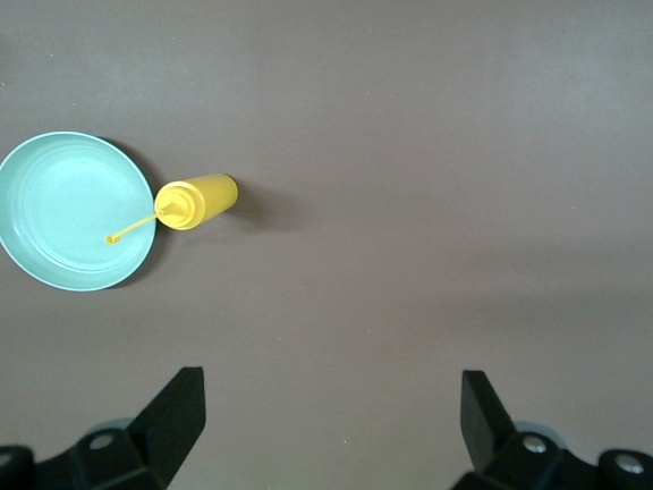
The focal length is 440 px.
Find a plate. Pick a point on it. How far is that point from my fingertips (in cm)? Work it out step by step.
Where the fingertips would meet: pixel (336, 379), depth ≈ 16.4 cm
Plate: pixel (71, 189), depth ≈ 54.9 cm
Ahead = object depth − fingertip depth = 54.9 − 16.4 = 38.5 cm
Right of the fingertips ≈ -36.0 cm
Down from the fingertips ≈ -9.7 cm
Total distance = √(ahead² + right² + down²) = √(38.5² + (-36.0)² + (-9.7)²) = 53.6 cm
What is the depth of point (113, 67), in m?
0.530
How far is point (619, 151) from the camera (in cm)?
55.9
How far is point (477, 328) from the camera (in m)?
0.596
